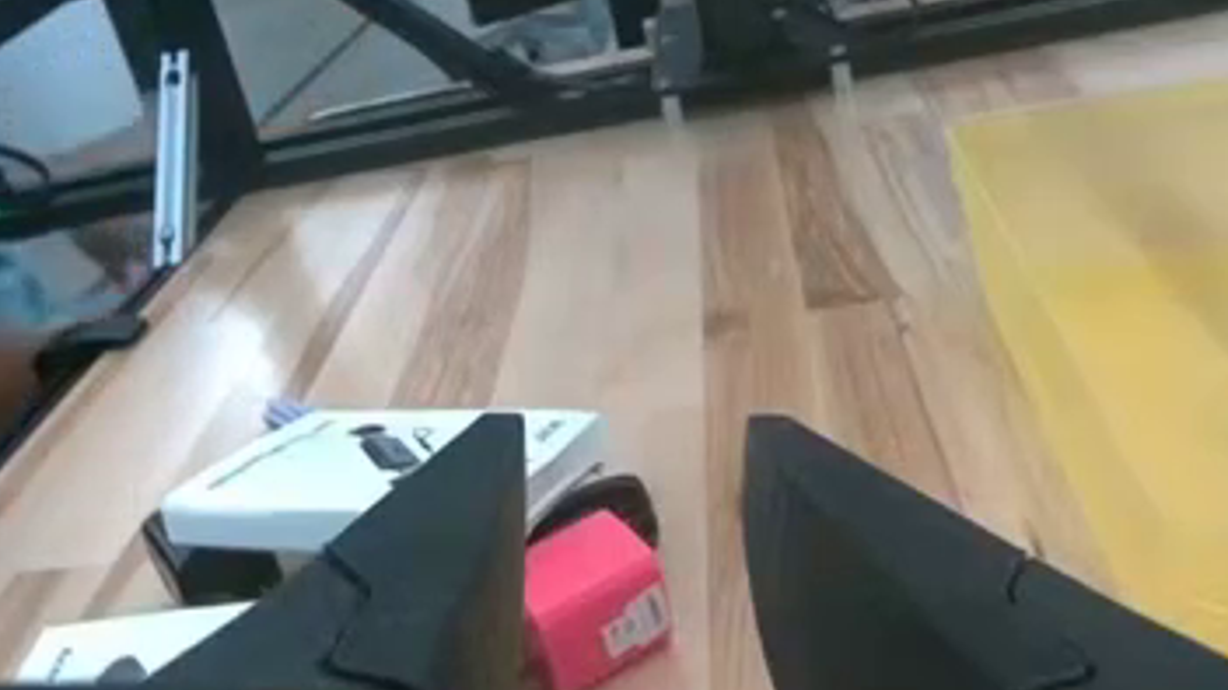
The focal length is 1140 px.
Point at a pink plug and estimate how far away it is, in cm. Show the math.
Location: (600, 614)
Edge pixels: (558, 532), (625, 667)
Size in pixels = sqrt((625 - 558)^2 + (667 - 532)^2) = 151 px
Actual size ≈ 4.1 cm
Distance = focal length * actual size / size in pixels = 1140 * 4.1 / 151 = 31.0 cm
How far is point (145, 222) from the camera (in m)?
0.81
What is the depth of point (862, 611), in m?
0.08
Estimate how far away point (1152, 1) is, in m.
0.69
